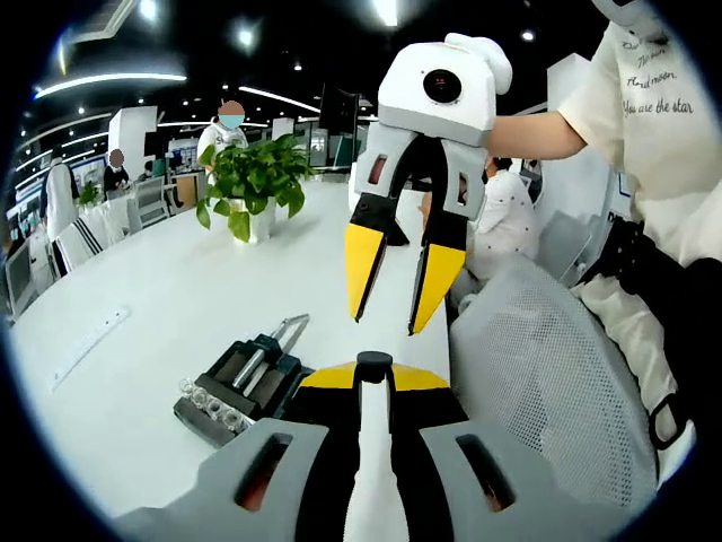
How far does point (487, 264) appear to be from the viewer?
2.671ft

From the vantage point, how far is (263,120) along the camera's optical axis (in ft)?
15.52

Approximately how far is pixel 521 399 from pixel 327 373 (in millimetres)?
221

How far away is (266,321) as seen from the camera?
1.145ft

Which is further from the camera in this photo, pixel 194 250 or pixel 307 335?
pixel 194 250

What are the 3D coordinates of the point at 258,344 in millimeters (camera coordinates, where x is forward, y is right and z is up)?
(248, -130, -97)

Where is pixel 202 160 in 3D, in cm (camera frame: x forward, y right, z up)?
(49.9, -46.4, 28.2)

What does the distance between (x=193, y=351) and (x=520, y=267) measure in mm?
472

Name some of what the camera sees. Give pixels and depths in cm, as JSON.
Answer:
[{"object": "small dark rubber stopper", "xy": [372, 360], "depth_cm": 11.6}]

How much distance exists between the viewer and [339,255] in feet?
1.95

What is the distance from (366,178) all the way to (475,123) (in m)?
0.08

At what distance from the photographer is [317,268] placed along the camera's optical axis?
0.53 metres

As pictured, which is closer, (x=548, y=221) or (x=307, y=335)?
(x=307, y=335)

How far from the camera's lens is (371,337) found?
34.2cm

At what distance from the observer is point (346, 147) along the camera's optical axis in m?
1.81

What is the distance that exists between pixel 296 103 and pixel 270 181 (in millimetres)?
5697

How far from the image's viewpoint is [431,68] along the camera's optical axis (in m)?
0.10

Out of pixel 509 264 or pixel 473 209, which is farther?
pixel 509 264
